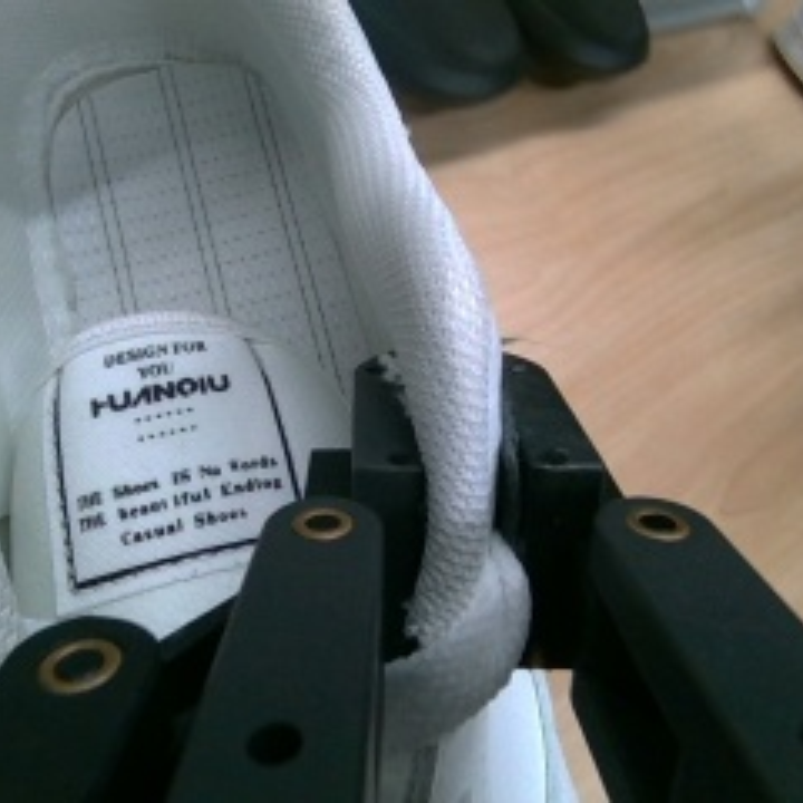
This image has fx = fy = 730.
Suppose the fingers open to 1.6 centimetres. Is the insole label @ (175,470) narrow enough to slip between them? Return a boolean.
false

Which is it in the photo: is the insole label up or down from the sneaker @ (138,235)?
down

